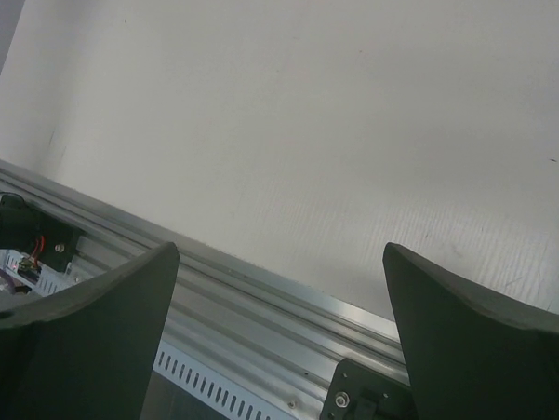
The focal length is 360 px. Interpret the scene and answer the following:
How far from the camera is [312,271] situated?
1.293ft

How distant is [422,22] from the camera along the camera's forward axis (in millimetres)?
380

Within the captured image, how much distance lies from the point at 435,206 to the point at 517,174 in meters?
0.075

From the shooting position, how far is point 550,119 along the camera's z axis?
0.323 metres

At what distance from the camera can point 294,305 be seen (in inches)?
15.57

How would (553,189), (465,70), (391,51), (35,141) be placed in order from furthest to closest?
(35,141) → (391,51) → (465,70) → (553,189)

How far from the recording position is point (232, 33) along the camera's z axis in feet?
1.569

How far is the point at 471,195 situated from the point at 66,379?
13.93 inches

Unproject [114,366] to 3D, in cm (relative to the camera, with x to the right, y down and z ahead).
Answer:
(-4.3, 4.1, 9.5)

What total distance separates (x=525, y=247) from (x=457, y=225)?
5.8 cm

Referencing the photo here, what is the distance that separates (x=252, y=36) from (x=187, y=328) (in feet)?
1.232

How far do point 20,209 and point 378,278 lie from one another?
534 millimetres

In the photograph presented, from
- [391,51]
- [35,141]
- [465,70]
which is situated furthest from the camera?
[35,141]

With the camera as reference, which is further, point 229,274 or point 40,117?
point 40,117

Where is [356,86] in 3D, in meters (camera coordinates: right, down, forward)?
(0.086, -0.138, 0.400)

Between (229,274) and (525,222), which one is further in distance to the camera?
(229,274)

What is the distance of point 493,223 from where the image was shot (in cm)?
33.2

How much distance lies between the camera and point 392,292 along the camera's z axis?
0.139m

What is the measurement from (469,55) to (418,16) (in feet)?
0.235

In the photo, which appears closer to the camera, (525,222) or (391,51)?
(525,222)

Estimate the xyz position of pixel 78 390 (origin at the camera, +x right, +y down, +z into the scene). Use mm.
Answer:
(-43, 39, 78)

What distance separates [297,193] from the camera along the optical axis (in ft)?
1.352

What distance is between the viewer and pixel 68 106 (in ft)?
1.938
